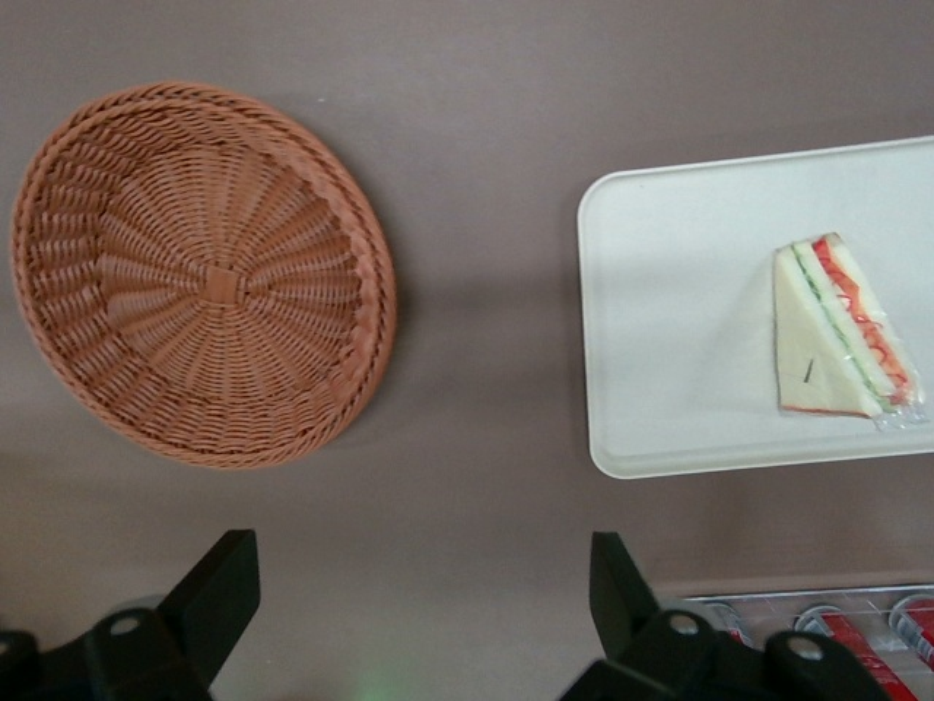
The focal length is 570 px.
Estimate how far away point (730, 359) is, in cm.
48.3
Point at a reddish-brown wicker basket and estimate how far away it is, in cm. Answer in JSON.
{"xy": [206, 278], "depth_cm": 46.3}
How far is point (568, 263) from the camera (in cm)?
46.2
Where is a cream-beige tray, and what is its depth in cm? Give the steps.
Pixel: (655, 320)
Edge pixels: (750, 158), (776, 465)
Size in pixels = √((776 − 750)² + (465 − 158)²) = 308 px
Real size ≈ 26.9 cm
Distance from the camera = focal length × real size ÷ size in pixels = 570 × 26.9 ÷ 308 = 49.8 cm
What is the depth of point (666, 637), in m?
0.100
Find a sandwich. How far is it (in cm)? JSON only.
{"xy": [845, 333], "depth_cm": 40.6}
